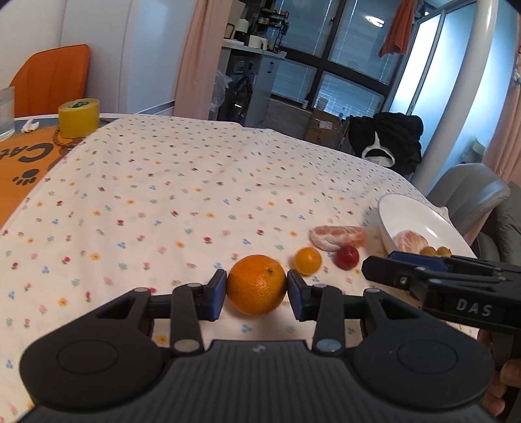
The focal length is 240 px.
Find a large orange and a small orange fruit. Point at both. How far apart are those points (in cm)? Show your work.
Large orange: at (256, 285), depth ≈ 13.4 cm
Small orange fruit: at (306, 262), depth ≈ 20.5 cm
Difference across the image ≈ 4.3 cm
Depth difference = 20.5 − 13.4 = 7.1 cm
Distance = √(difference across the image² + depth difference²) = √(4.3² + 7.1²) = 8.3 cm
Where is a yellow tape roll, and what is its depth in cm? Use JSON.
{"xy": [78, 116], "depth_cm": 28.7}
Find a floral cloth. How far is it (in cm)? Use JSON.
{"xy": [158, 203], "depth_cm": 23.4}
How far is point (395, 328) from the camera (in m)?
0.06
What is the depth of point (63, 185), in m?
0.21
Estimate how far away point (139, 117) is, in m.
0.40
